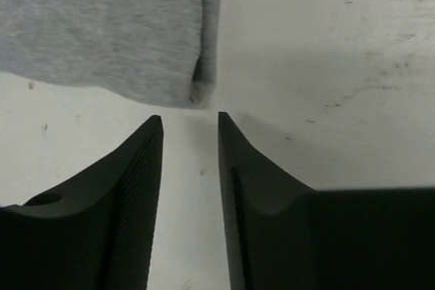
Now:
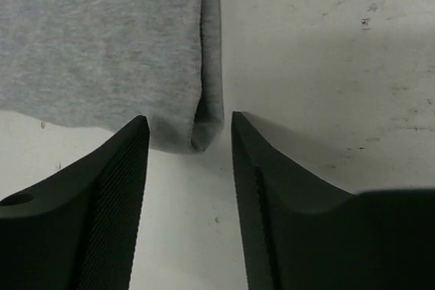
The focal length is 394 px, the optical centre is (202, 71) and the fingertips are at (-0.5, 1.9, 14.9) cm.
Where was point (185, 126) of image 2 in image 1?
[183, 81]
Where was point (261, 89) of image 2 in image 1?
[253, 53]
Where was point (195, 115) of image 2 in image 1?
[193, 71]
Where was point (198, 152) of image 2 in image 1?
[192, 104]
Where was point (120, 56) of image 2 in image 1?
[121, 18]
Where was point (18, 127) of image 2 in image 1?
[3, 87]
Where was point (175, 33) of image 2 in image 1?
out of view
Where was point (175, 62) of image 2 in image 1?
[176, 24]
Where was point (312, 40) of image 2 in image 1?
[302, 10]
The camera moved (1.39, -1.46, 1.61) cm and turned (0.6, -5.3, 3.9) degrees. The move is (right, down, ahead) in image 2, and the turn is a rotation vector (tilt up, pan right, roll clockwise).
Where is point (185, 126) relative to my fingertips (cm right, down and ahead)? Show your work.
In image 1: (183, 81)
Lens distortion: small
Without the rotation = (183, 81) rotated by (-0.6, 5.3, -3.9) degrees = (220, 85)
Disparity in y = 85 − 126 = -41 px
Pixels from centre = 85 − 71 = 14 px
Depth = (focal length × move down − pixels from centre × move ahead) / disparity = (394 × (-1.46) − 14 × 1.61) / (-41) = (-575.24 − 22.54) / (-41) = -597.78 / (-41) = 14.6 cm
Right of the camera = (x − centre x) × depth / focal length = (185 − 202) × 14.6 / 394 = -0.6 cm
Down from the camera = (y − centre y) × depth / focal length = (126 − 71) × 14.6 / 394 = 2.0 cm
From the fingertips = (right, down, depth) − fingertips = (-0.6, 2.0, 14.6) − (-0.5, 1.9, 14.9) = (-0.1, 0.1, -0.3) cm
Between the fingers? yes
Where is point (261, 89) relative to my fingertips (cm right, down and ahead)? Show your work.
In image 1: (253, 53)
Lens distortion: small
Without the rotation = (253, 53) rotated by (-0.6, 5.3, -3.9) degrees = (289, 52)
Disparity in y = 52 − 89 = -37 px
Pixels from centre = 52 − 71 = -19 px
Depth = (focal length × move down − pixels from centre × move ahead) / disparity = (394 × (-1.46) − (-19) × 1.61) / (-37) = (-575.24 − (-30.59)) / (-37) = -544.65 / (-37) = 14.7 cm
Right of the camera = (x − centre x) × depth / focal length = (261 − 202) × 14.7 / 394 = 2.2 cm
Down from the camera = (y − centre y) × depth / focal length = (89 − 71) × 14.7 / 394 = 0.7 cm
From the fingertips = (right, down, depth) − fingertips = (2.2, 0.7, 14.7) − (-0.5, 1.9, 14.9) = (2.7, -1.2, -0.2) cm
Between the fingers? maybe
